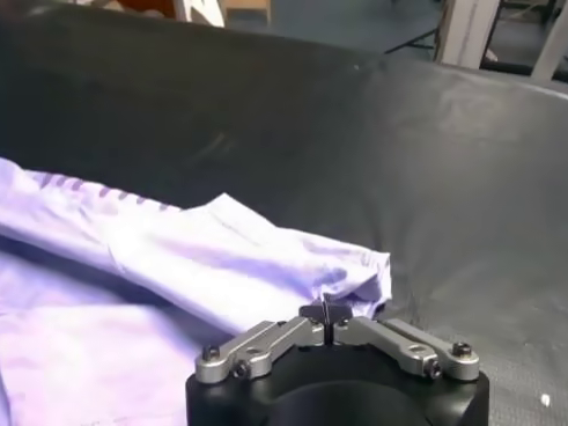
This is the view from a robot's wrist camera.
depth reading for point x=211, y=245 ... 27.8cm
estimated depth of point x=410, y=88 ... 49.7cm
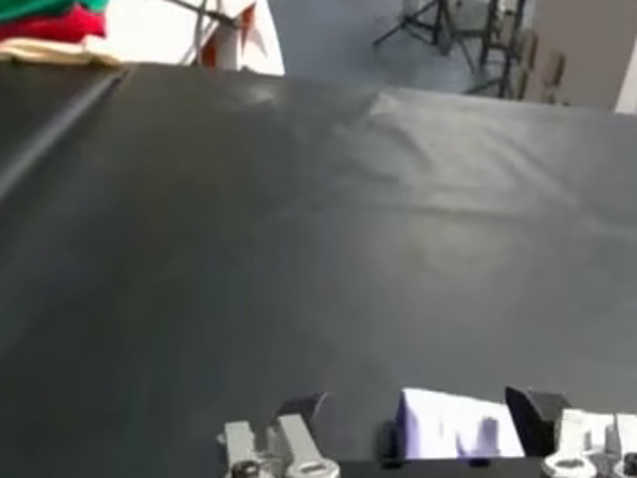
depth reading for point x=40, y=69 ... 52.8cm
estimated depth of point x=219, y=267 ... 32.6cm
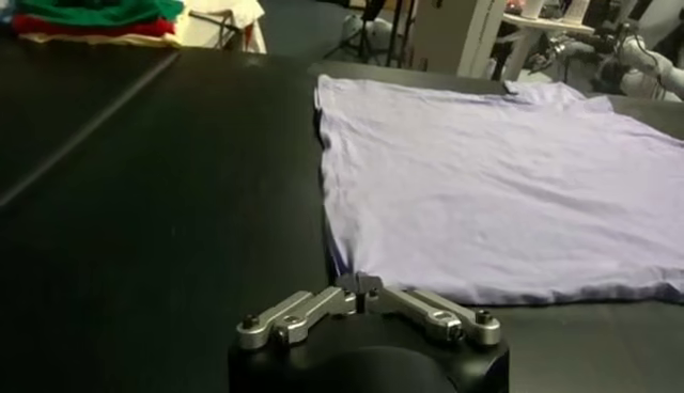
depth reading for point x=666, y=301 ... 31.5cm
estimated depth of point x=664, y=311 ... 30.4cm
